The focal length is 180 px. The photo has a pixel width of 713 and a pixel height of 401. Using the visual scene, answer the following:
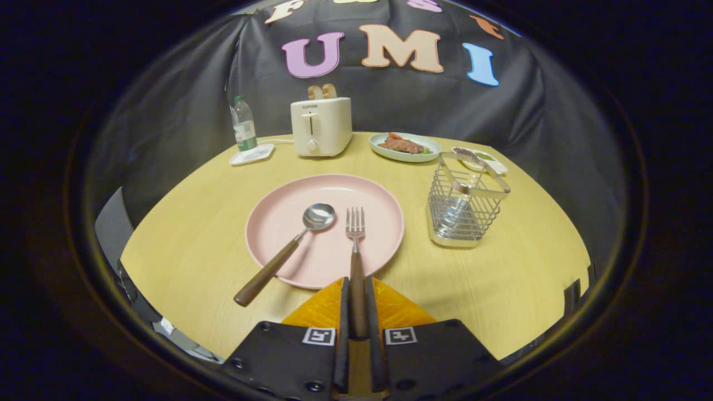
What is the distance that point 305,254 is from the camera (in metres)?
0.206

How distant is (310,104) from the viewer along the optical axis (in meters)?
0.336

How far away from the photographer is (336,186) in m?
0.310

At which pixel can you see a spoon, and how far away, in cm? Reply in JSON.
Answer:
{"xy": [292, 245], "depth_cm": 18.3}

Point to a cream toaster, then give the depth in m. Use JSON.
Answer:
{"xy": [321, 127], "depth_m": 0.376}

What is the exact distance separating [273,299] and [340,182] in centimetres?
22.9

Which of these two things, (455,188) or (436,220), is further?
(436,220)

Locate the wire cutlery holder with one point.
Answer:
[465,203]

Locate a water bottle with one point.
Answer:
[243,125]

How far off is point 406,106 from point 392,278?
29.11 inches

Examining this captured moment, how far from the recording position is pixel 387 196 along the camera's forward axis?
26.3cm

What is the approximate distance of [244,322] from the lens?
0.121 m

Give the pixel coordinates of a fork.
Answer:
(355, 245)

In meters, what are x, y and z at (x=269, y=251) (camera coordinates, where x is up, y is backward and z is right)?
(-0.062, -0.202, -0.111)

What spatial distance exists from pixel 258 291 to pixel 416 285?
0.161 metres

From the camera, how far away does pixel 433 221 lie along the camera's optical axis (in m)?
0.228

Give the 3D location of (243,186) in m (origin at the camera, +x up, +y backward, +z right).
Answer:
(0.053, -0.339, -0.253)

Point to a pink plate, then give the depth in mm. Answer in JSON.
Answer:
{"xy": [278, 223], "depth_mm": 245}

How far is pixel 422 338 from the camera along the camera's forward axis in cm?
5.5

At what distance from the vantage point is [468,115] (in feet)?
1.908

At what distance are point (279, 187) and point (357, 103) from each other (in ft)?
1.983

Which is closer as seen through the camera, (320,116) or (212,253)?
(212,253)

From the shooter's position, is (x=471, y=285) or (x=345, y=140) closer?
(x=471, y=285)
